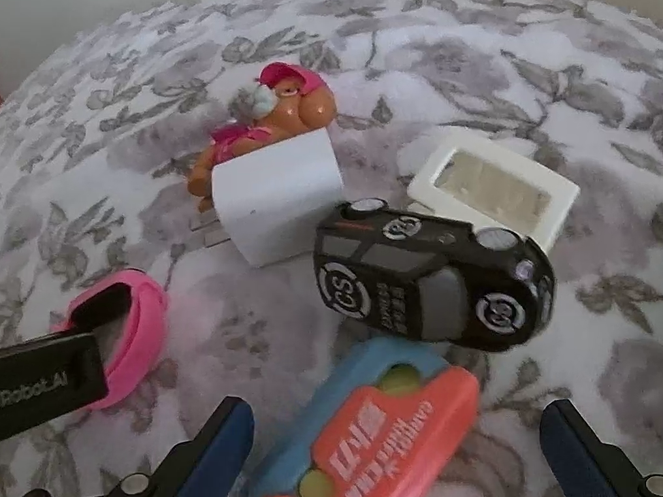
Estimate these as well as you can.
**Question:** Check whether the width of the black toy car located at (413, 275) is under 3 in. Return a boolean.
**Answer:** True

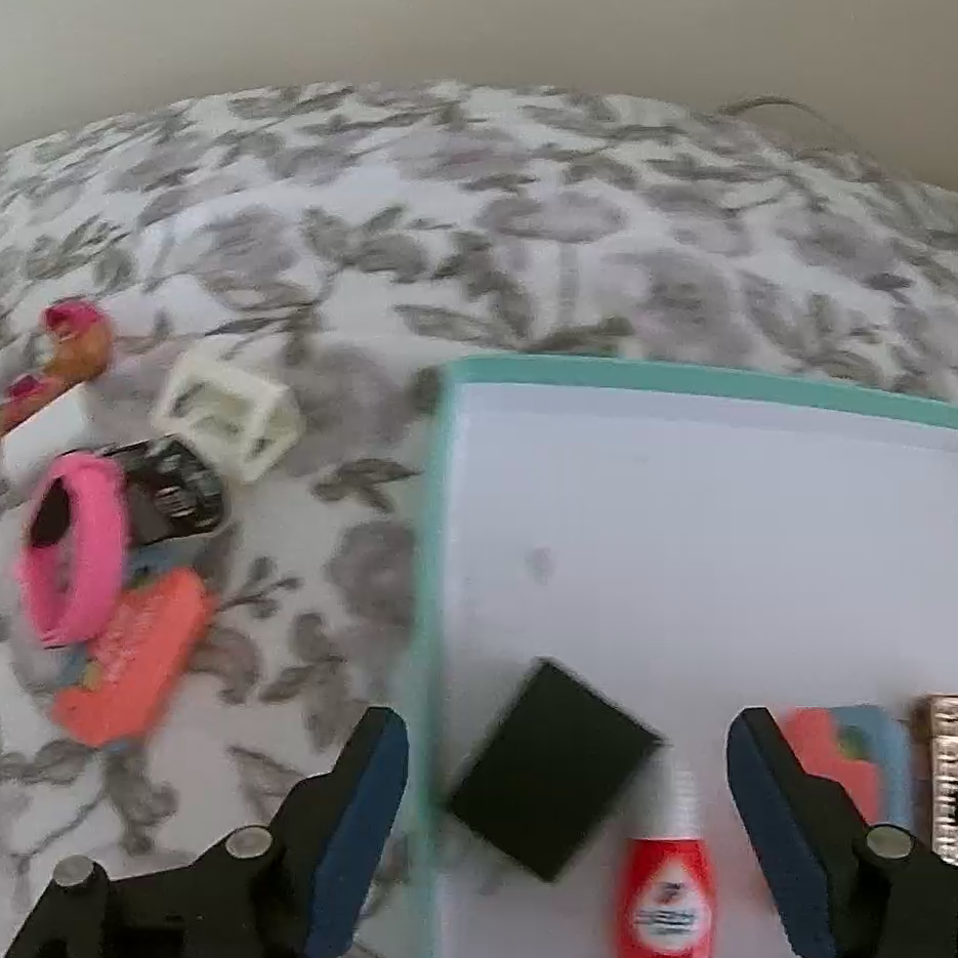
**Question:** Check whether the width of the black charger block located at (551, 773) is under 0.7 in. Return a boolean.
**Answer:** False

